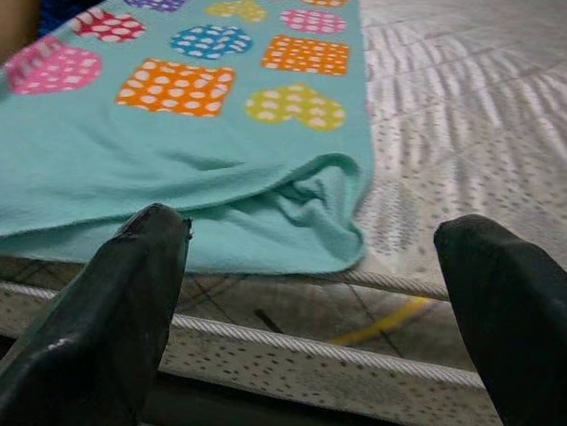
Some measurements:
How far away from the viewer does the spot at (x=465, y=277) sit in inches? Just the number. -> 3.4
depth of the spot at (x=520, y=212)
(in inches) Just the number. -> 15.7
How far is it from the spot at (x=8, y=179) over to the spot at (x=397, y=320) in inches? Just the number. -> 14.6
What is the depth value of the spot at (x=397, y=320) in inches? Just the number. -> 12.4
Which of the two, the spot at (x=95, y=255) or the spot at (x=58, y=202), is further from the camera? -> spot at (x=58, y=202)
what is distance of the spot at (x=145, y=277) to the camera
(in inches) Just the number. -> 2.8
